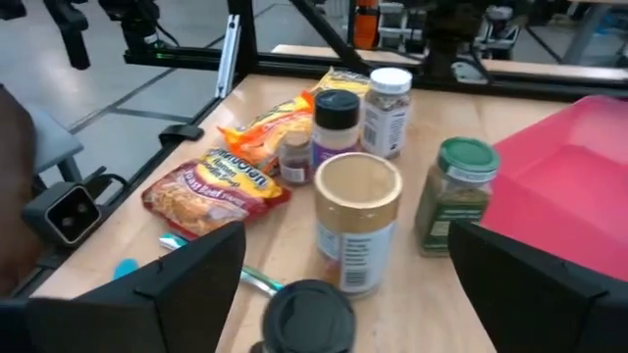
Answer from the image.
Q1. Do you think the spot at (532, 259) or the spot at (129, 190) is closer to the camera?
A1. the spot at (532, 259)

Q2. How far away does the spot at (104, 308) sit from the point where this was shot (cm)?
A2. 4.6cm

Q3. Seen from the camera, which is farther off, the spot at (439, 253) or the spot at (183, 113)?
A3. the spot at (183, 113)

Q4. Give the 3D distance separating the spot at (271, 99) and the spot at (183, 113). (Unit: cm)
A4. 187.5cm

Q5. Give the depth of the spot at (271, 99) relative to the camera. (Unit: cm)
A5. 54.5cm

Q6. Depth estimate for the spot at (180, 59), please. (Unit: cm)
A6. 67.2cm

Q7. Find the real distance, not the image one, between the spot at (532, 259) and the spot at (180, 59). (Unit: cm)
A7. 73.9cm

